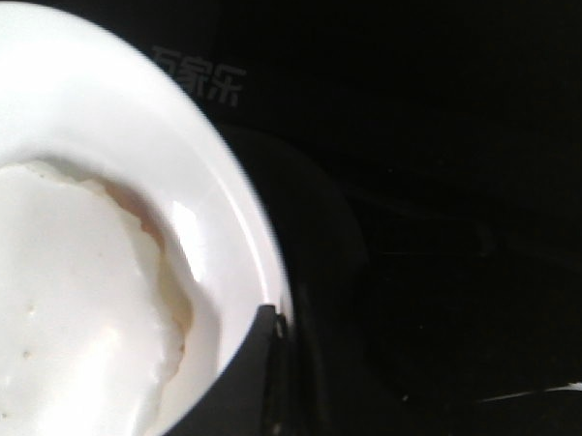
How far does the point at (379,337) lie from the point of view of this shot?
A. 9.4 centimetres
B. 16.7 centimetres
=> B
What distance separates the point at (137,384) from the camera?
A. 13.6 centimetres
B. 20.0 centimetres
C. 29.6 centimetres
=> A
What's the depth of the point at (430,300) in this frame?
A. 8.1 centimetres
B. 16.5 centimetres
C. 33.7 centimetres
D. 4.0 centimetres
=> B
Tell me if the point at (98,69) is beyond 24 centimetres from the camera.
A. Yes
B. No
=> B
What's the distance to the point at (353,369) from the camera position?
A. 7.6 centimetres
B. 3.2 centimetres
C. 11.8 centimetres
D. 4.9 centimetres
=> A
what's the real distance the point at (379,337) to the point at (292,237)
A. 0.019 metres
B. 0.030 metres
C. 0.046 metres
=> C
